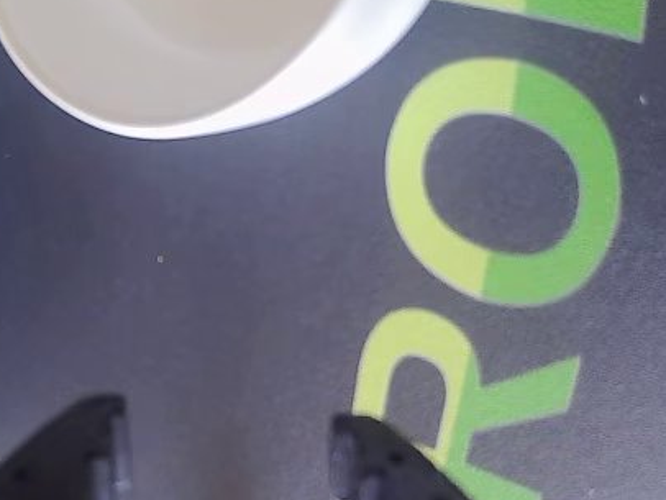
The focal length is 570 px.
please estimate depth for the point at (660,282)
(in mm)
Looks like 130 mm.
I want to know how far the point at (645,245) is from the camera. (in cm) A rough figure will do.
The camera is 13 cm from the point at (645,245).
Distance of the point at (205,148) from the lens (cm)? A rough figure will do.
About 16 cm.
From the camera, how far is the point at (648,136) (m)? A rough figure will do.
0.13 m or so.
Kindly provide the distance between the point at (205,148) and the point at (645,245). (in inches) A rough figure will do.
roughly 4 in
